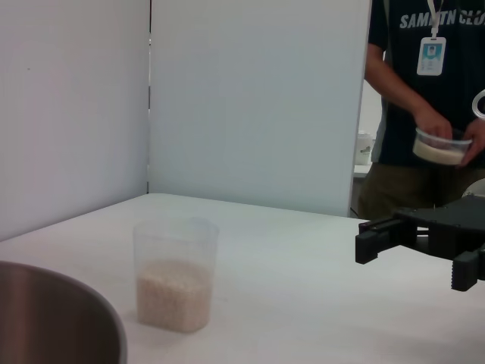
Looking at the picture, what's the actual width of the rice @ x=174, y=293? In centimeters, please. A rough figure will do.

6 centimeters

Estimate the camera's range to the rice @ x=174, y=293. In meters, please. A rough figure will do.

0.36 meters

